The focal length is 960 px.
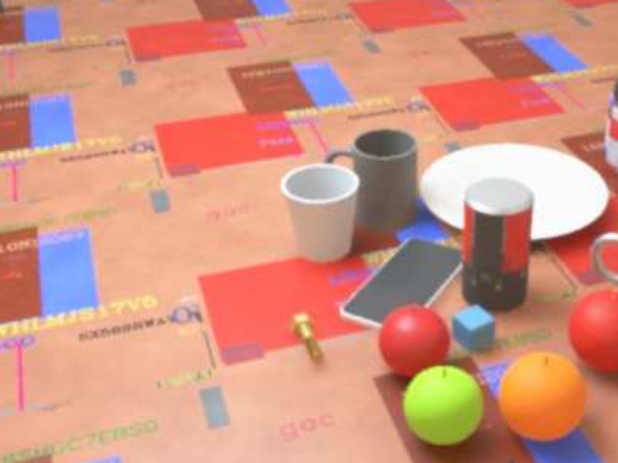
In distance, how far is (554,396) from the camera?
73.5 centimetres

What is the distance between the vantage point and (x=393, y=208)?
104.4cm

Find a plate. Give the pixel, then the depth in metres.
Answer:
(541, 169), 1.139 metres

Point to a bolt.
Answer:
(306,333)

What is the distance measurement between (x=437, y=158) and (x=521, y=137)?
124mm

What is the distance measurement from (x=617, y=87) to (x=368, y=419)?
0.539 metres

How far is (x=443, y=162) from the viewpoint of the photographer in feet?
3.746

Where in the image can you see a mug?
(383, 178)

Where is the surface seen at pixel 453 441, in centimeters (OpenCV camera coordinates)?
(11.6, 17.0, 76.2)

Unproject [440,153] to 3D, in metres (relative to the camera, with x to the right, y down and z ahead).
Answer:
(0.166, -0.099, 1.209)

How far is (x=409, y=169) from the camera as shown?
1.027 m

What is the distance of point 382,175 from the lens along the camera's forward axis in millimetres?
1022

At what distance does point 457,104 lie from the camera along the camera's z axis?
1.326m

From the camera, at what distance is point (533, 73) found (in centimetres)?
140.4

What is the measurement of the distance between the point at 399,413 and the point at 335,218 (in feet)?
0.799

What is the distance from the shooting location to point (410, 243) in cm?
102.5
